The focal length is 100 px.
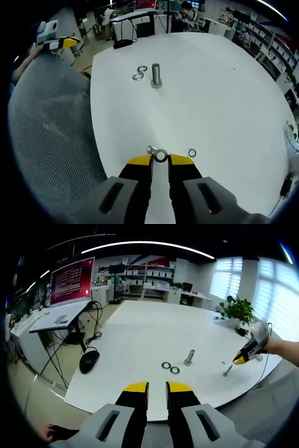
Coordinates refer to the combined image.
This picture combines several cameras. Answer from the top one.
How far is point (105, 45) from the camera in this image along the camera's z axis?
2330 millimetres

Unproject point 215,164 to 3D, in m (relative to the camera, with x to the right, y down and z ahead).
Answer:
(0.134, 0.122, 0.170)

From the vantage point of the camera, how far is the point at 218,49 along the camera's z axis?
1.433ft

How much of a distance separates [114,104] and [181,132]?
0.618ft

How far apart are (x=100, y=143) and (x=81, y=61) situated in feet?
10.490

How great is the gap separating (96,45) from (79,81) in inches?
150.38

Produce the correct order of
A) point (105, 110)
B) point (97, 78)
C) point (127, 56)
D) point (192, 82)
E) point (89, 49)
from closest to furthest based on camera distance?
1. point (105, 110)
2. point (192, 82)
3. point (97, 78)
4. point (127, 56)
5. point (89, 49)

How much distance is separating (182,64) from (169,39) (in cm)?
27.9

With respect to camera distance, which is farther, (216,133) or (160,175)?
(216,133)

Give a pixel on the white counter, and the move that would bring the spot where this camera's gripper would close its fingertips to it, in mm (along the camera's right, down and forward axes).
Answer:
[210, 93], offset (150, -109, 137)

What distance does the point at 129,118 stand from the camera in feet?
0.772

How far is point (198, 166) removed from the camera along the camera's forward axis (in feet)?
0.570

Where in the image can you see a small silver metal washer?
[161, 156]

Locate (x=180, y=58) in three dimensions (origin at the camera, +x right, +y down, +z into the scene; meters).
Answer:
(0.100, -0.220, 0.358)

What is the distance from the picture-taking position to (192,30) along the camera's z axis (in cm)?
171.6

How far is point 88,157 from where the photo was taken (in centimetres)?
18.0

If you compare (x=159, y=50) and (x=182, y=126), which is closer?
(x=182, y=126)

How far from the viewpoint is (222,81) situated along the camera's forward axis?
0.292 meters

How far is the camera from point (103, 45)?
240.5 centimetres
